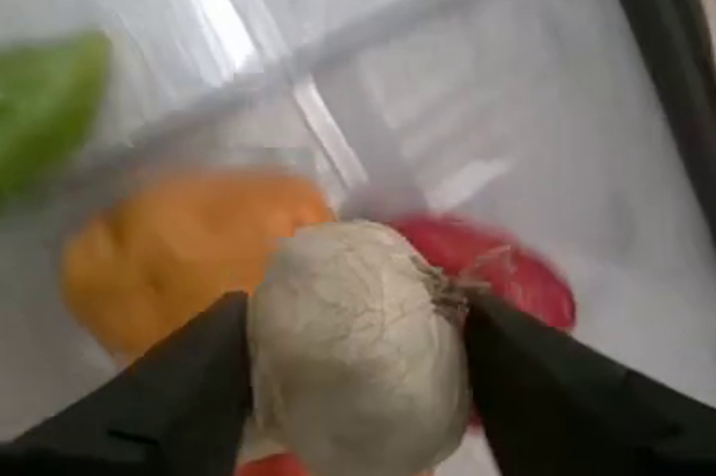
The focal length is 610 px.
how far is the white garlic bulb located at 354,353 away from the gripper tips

1.9 cm

